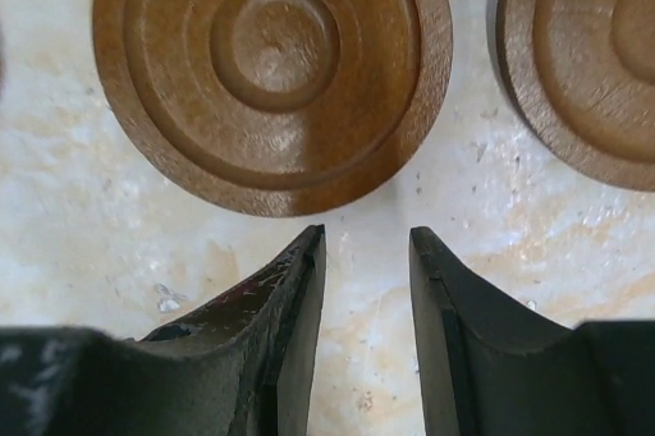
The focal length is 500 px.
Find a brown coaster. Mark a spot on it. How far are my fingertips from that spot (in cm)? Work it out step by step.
Where the fingertips would meet: at (367, 234), depth ≈ 14.9 cm
Brown coaster: at (273, 15), depth ≈ 15.4 cm
Ahead = object depth − fingertip depth = 15.4 − 14.9 = 0.5 cm
Right of the fingertips ≈ -2.9 cm
Down from the fingertips ≈ -6.6 cm
Straight-line distance = √(ahead² + right² + down²) = √(0.5² + (-2.9)² + (-6.6)²) = 7.2 cm
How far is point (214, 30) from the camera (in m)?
0.153
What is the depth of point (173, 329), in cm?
7.4
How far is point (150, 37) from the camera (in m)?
0.151
